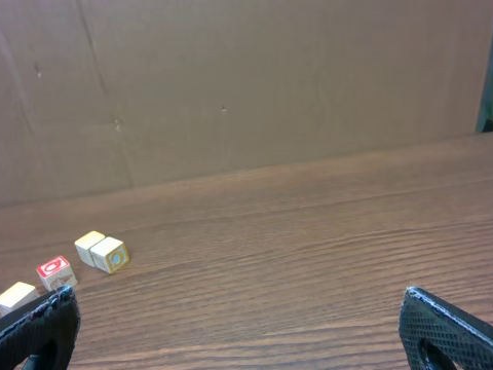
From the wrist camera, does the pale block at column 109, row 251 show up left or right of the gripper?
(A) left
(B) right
A
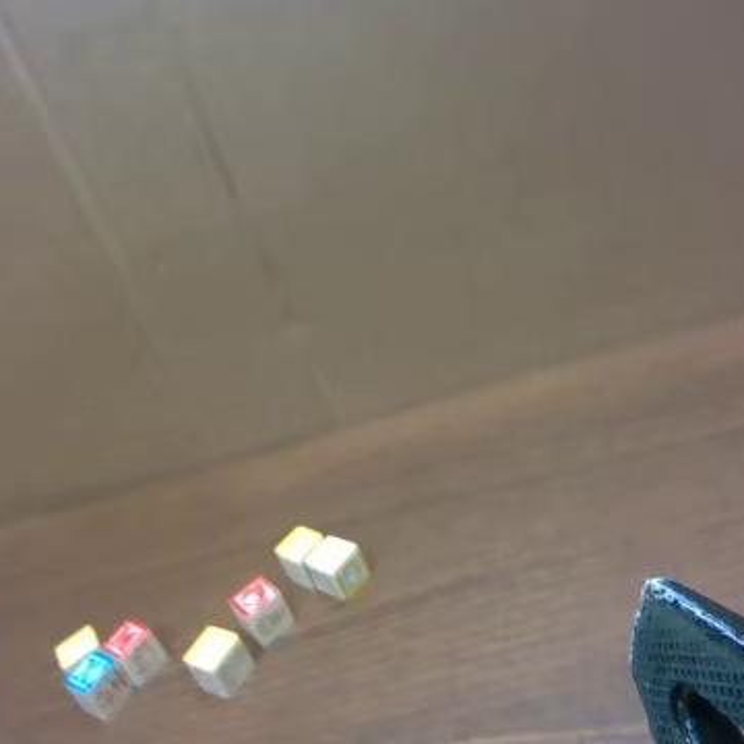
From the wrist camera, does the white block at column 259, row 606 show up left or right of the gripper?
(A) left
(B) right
A
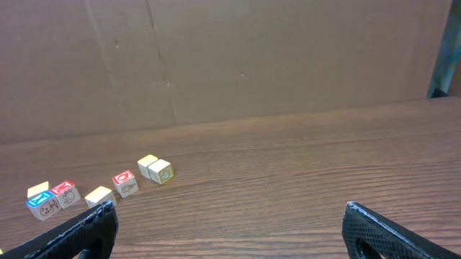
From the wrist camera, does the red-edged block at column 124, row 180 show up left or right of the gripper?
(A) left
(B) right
A
